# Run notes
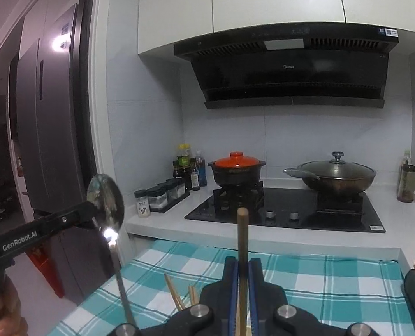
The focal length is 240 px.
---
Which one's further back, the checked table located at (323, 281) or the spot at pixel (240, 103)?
spot at pixel (240, 103)
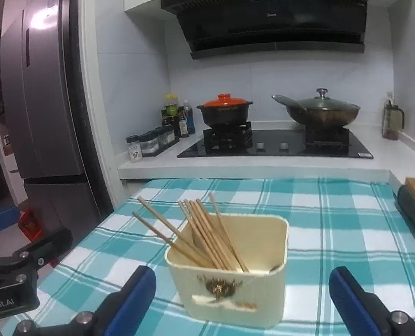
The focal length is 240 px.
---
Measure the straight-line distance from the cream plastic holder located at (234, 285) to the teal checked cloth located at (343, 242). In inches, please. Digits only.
11.7
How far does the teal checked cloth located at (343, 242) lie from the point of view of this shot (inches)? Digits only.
16.6
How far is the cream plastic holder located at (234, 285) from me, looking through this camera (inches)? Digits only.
10.3
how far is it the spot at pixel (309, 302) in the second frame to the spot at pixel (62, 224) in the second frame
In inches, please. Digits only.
56.6
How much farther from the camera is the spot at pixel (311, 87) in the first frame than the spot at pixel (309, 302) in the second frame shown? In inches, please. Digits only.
26.1
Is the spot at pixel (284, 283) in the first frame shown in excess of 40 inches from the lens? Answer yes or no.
No.
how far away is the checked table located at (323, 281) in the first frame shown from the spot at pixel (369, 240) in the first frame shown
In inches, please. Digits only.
8.6
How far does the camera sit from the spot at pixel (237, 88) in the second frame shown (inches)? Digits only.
49.6
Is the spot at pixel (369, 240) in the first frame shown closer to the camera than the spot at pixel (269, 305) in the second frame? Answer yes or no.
No.
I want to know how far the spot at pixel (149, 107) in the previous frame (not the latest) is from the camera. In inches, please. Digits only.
43.9
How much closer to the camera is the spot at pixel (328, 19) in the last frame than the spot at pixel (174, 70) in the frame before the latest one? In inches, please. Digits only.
18.1
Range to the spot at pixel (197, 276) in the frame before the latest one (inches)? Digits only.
25.0
